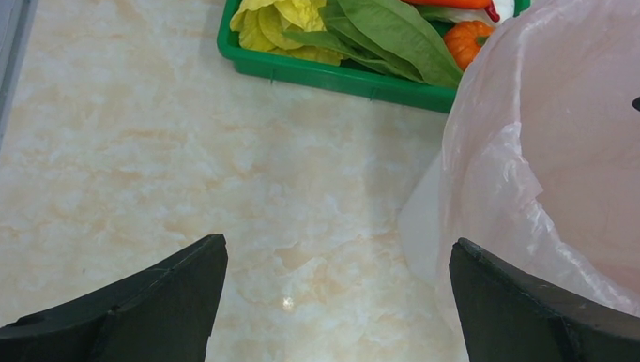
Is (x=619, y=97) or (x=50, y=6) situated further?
(x=50, y=6)

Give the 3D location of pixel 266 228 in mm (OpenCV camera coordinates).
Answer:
(-60, 53, 454)

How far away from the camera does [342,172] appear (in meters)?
0.48

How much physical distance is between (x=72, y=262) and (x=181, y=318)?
0.39 metres

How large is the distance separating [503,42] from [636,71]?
125 millimetres

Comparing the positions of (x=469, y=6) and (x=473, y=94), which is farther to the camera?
(x=469, y=6)

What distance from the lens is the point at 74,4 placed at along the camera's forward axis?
507mm

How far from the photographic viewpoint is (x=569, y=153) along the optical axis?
322 mm

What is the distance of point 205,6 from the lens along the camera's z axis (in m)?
0.53

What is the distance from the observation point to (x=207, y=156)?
0.47m

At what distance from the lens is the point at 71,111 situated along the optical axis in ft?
1.53

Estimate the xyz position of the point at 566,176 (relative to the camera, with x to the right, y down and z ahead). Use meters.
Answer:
(0.205, -0.003, 0.328)

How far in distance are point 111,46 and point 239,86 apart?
15.9 cm

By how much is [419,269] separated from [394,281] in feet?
0.10

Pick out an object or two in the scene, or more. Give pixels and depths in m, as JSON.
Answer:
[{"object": "bin", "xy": [576, 178], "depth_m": 0.321}]

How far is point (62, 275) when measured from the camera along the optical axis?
0.42m

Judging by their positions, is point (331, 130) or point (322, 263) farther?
point (331, 130)

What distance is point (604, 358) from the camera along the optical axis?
6.0cm
